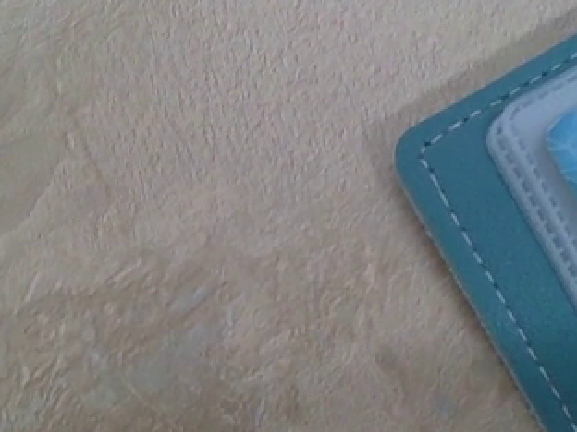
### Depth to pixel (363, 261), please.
Close to 105 millimeters.

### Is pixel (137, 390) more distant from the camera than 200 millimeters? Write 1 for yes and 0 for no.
0

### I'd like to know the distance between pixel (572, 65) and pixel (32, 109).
Somewhere around 81 millimeters.

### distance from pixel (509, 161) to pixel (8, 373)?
About 81 millimeters.

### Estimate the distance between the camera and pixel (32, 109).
About 115 millimeters from the camera.

